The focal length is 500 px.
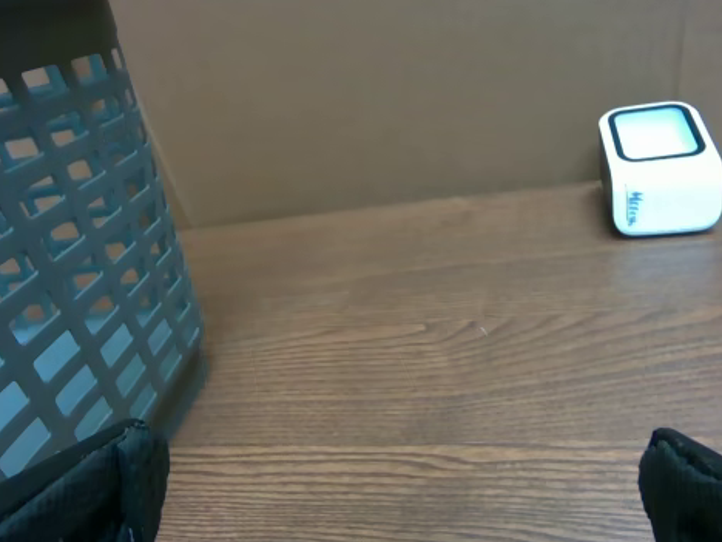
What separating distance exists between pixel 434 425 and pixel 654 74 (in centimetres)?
43.6

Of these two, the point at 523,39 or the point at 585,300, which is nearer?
the point at 585,300

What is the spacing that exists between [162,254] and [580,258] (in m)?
0.338

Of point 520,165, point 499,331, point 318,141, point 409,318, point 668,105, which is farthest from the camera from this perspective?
point 318,141

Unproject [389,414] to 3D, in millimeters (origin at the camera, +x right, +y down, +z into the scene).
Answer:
(19, 94, 329)

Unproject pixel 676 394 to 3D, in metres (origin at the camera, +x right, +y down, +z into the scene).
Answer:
(0.189, 0.074, 0.283)

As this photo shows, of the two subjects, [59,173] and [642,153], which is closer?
[59,173]

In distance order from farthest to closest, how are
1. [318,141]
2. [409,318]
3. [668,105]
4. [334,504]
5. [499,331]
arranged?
[318,141]
[668,105]
[409,318]
[499,331]
[334,504]

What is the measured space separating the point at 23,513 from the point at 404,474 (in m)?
0.245

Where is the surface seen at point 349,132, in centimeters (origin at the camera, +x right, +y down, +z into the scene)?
(-1.3, -17.0, 61.8)

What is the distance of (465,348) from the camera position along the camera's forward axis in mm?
367

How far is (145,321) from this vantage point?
1.050 ft

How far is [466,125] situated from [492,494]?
430 mm

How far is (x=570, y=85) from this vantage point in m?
0.522

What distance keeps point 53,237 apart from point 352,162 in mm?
419

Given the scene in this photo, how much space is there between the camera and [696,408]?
10.74 inches

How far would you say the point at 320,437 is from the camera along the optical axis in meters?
0.327

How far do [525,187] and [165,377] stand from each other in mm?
446

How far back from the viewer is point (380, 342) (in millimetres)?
397

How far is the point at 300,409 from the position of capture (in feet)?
1.157

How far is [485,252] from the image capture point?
0.478 metres

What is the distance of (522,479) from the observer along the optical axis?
0.864 ft
